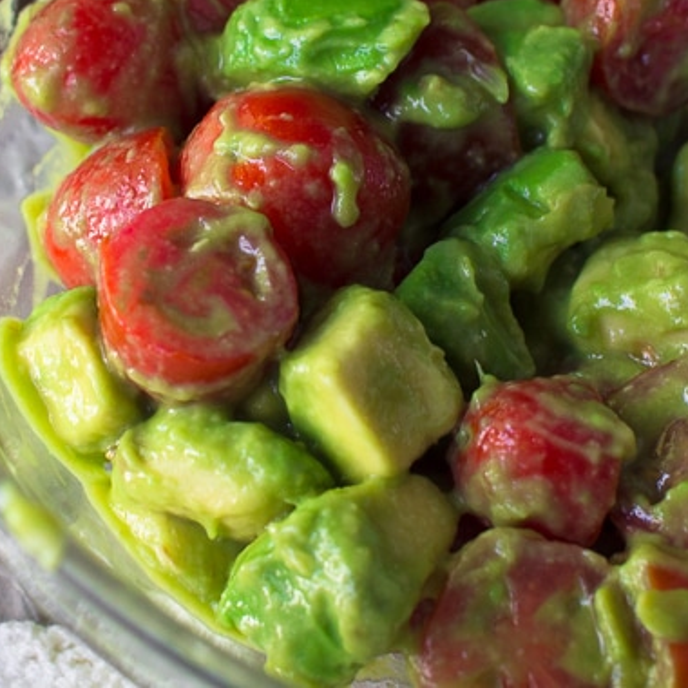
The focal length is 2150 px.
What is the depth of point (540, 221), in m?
0.225
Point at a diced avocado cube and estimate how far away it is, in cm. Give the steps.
Location: (212, 469)
Opposite edges: (111, 457), (330, 486)
Span in pixels = sqrt((330 - 111)^2 + (486 - 457)^2) = 221 px
Actual span: about 2.2 cm
Depth = focal length * actual span / span in pixels = 2150 * 2.2 / 221 = 21.4 cm
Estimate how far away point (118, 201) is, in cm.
22.6
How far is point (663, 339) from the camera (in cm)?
22.1
